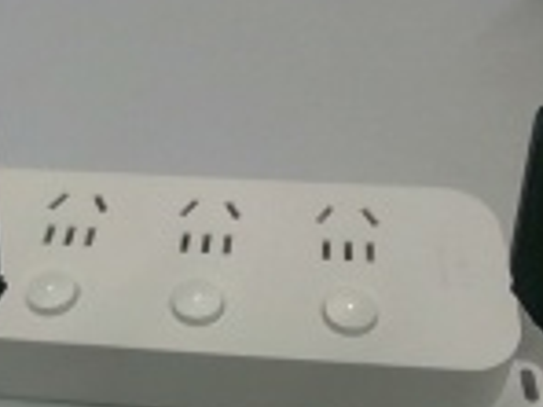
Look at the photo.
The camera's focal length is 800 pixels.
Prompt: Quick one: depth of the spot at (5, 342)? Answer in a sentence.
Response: The spot at (5, 342) appears at a camera distance of 21.6 cm.

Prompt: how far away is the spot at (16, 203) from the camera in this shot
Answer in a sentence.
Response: The spot at (16, 203) has a depth from the camera of 25.0 cm.

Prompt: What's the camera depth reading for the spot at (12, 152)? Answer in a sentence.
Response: Seen from the camera, the spot at (12, 152) lies at a depth of 31.4 cm.

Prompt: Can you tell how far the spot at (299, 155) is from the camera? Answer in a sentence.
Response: Along the camera's viewing axis, the spot at (299, 155) is 31.4 cm out.

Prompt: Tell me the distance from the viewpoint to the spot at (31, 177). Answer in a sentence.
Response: Looking through the camera, the spot at (31, 177) is about 25.9 cm away.

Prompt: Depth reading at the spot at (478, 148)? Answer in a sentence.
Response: The spot at (478, 148) is at a depth of 31.8 cm.

